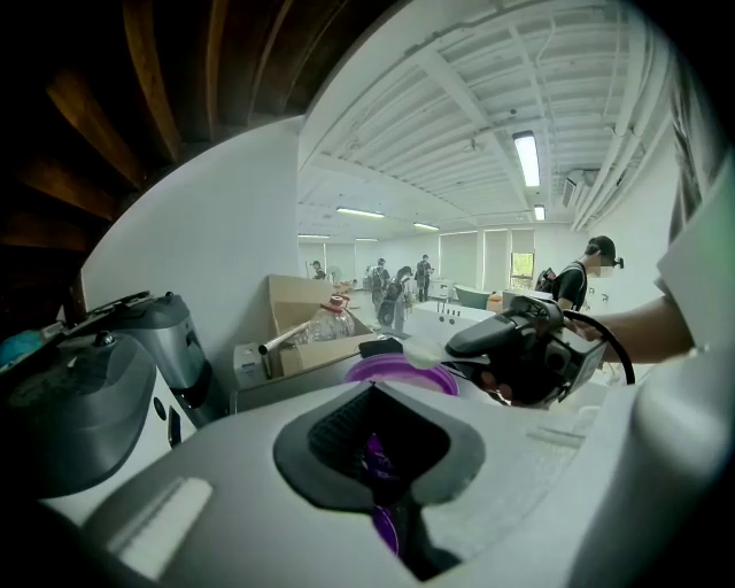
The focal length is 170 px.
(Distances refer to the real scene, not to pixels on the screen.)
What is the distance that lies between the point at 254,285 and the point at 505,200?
4.381 meters

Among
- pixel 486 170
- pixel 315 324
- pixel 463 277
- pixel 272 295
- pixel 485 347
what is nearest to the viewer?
pixel 485 347

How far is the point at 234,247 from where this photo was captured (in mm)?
1001

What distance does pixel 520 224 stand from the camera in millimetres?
3664

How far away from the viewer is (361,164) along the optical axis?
2.087 m

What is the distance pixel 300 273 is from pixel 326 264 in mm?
4005

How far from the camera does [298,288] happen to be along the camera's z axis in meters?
1.278

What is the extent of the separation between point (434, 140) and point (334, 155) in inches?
47.92

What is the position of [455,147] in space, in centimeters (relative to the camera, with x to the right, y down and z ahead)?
(101.4, -174.2, 153.9)

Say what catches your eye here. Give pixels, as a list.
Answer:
- purple strip (376,459)

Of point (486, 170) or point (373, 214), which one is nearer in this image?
point (486, 170)

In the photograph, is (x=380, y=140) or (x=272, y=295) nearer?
(x=272, y=295)

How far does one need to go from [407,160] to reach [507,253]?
3.988 meters

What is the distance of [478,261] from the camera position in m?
4.633

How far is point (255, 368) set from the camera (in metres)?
0.792

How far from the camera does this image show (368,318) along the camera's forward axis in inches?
171.69

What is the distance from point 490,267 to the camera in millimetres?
4409

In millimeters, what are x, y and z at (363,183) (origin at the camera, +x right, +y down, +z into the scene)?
(-86, -1836, 2533)
